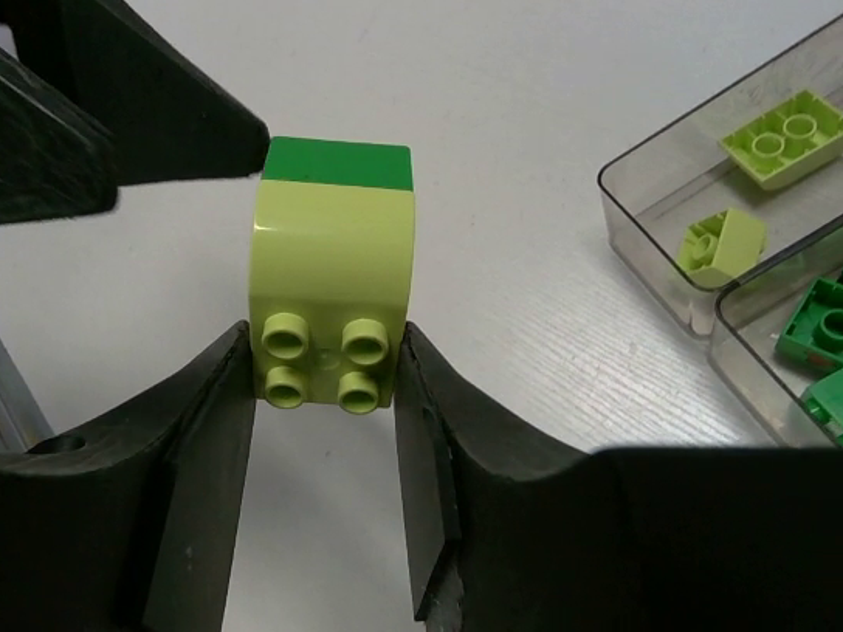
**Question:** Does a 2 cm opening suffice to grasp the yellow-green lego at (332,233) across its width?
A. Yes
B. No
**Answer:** B. No

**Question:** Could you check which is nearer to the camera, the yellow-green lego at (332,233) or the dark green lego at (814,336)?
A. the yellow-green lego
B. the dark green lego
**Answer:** A. the yellow-green lego

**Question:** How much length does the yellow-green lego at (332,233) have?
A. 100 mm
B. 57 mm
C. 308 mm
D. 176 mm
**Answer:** B. 57 mm

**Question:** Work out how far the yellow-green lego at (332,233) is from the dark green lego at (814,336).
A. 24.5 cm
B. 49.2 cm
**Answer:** A. 24.5 cm

